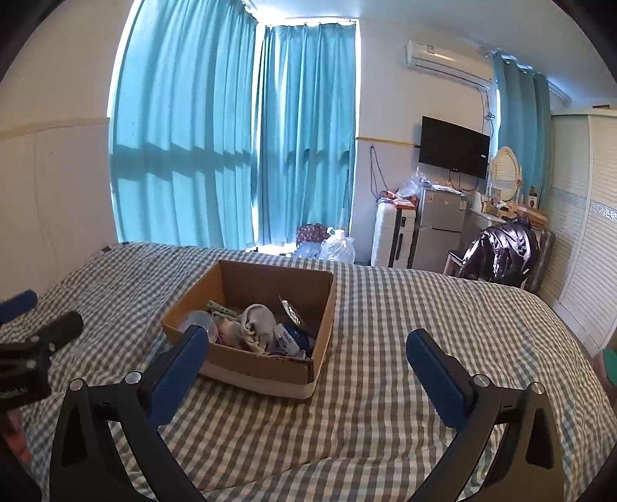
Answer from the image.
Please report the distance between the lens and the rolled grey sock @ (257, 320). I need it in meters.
0.326 meters from the camera.
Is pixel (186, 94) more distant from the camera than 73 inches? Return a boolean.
false
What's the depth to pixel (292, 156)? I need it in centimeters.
Pixel (292, 156) sits about 209.8 centimeters away.
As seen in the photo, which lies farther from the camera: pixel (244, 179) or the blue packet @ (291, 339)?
Farther: pixel (244, 179)
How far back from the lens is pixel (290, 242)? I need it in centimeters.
Estimated at 242.4 centimeters.
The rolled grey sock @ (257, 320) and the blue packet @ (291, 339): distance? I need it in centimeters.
roughly 5.6 centimeters
